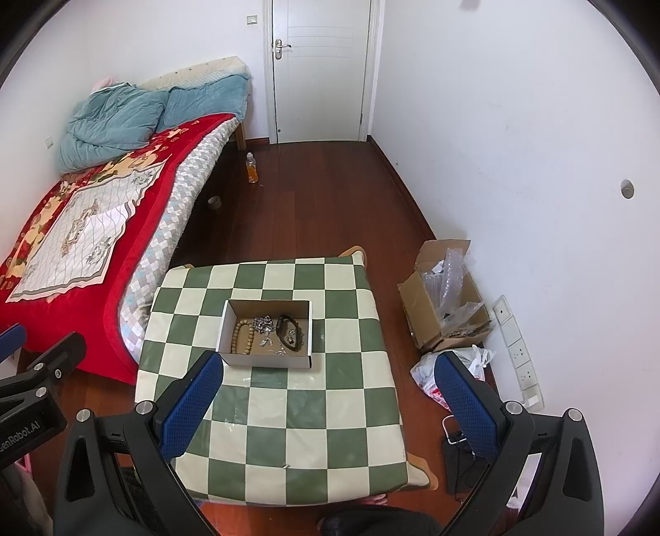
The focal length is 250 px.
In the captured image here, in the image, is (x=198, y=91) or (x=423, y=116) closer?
(x=423, y=116)

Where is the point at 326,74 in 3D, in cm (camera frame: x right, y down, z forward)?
(-1.6, -172.8, 162.5)

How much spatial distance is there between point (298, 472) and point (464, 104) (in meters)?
1.323

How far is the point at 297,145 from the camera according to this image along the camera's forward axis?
6.868 feet

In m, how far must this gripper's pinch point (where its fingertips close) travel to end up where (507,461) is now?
0.100

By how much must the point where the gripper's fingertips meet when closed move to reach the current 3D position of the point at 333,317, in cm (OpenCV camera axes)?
(0.9, 4.6, 43.1)

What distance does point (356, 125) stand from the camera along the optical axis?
2062 millimetres

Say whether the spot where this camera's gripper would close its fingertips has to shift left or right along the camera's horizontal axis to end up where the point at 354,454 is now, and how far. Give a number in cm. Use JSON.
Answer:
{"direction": "right", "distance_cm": 4.6}

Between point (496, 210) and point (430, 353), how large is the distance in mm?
589

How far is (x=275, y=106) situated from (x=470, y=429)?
240.9cm

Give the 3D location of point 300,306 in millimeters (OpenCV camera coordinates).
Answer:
(-56, 54, 517)

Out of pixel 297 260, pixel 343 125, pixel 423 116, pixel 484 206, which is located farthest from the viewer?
pixel 343 125

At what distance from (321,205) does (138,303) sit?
47.18 inches

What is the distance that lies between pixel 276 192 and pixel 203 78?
1.254 m

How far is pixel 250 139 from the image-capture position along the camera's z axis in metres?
2.063

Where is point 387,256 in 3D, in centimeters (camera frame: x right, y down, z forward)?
(30.7, -12.3, 128.6)

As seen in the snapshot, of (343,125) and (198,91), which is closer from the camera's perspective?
(198,91)

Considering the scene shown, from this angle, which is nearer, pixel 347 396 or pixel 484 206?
pixel 347 396

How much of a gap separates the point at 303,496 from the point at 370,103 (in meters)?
2.556

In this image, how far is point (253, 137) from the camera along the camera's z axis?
2.053 meters

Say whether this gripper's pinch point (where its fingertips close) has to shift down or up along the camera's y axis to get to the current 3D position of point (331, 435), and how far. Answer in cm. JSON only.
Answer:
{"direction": "down", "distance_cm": 24.8}

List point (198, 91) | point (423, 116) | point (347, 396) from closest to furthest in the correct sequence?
point (347, 396), point (423, 116), point (198, 91)

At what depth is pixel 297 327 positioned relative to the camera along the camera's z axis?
53.2 centimetres

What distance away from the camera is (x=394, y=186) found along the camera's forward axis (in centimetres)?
170.4

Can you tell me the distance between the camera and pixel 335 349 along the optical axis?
1.687 feet

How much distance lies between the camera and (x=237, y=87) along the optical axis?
143.9cm

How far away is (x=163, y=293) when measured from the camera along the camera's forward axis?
574mm
